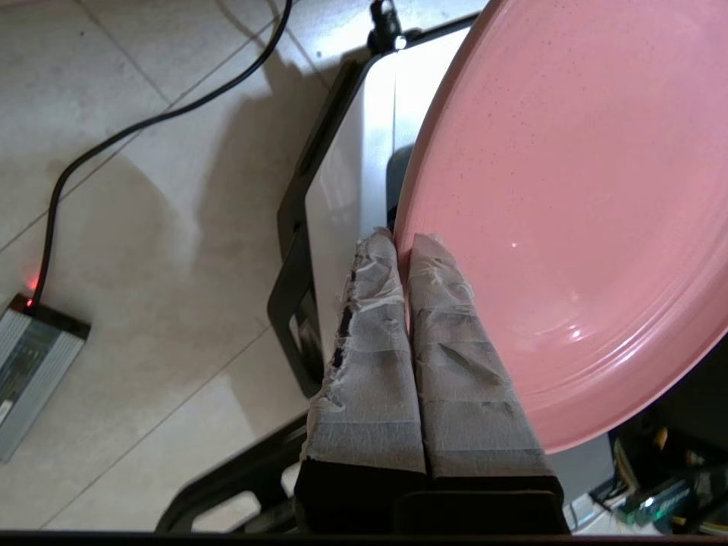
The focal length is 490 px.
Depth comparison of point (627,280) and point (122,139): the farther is point (122,139).
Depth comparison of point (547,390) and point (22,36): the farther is point (22,36).
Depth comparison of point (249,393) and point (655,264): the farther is point (249,393).
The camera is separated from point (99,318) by 67.7 cm.
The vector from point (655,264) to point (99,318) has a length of 68.5 cm.
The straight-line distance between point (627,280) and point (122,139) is 61.4 cm.
